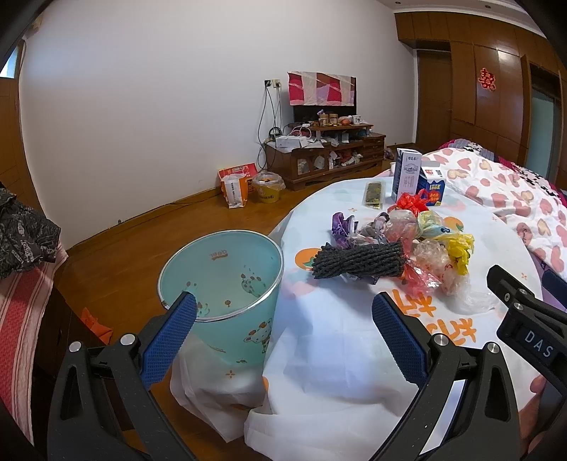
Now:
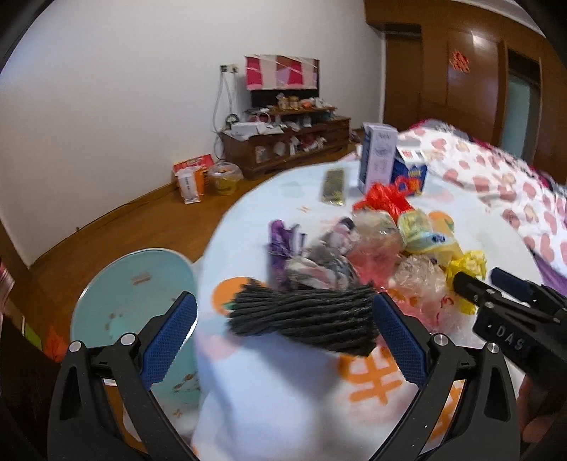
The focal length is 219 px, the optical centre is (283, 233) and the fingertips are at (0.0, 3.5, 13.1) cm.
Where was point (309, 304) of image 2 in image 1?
[366, 250]
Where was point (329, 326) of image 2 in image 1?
[377, 264]
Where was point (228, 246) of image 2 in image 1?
[300, 230]
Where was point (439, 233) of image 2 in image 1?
[446, 227]
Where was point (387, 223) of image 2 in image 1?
[410, 217]
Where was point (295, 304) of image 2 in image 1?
[358, 250]
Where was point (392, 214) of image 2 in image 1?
[415, 213]
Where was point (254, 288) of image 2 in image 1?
[329, 248]
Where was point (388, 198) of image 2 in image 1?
[413, 203]
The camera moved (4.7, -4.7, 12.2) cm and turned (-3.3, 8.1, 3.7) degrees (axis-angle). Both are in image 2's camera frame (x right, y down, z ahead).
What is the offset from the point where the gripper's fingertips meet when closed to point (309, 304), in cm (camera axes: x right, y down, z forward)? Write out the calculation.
In image 1: (366, 250)
Lens distortion: small
With the camera's turn undone = (366, 250) rotated by (3.3, -8.1, -3.7) degrees = (333, 233)
Shift in y = 233 - 304 = -71 px
Pixels from centre = 233 - 233 = 0 px
Depth = (focal length * move down - pixels from centre * move ahead) / shift = (219 * (-4.7) - 0 * 12.2) / (-71) = (-1029.3 - 0) / (-71) = -1029.3 / (-71) = 14.5 cm
Right of the camera ≈ 1.8 cm
Down from the camera ≈ 4.9 cm
Offset = (right, down, depth) - fingertips = (1.8, 4.9, 14.5) - (0.0, 3.5, 13.1) = (1.8, 1.4, 1.4) cm
Between the fingers? maybe
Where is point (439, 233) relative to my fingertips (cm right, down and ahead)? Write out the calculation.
In image 1: (446, 227)
Lens distortion: too large to triangulate
Depth ≈ 21.7 cm
Right of the camera ≈ 19.0 cm
Down from the camera ≈ 0.0 cm
Offset = (right, down, depth) - fingertips = (19.0, 0.0, 21.7) - (0.0, 3.5, 13.1) = (19.0, -3.5, 8.6) cm
Between the fingers? no
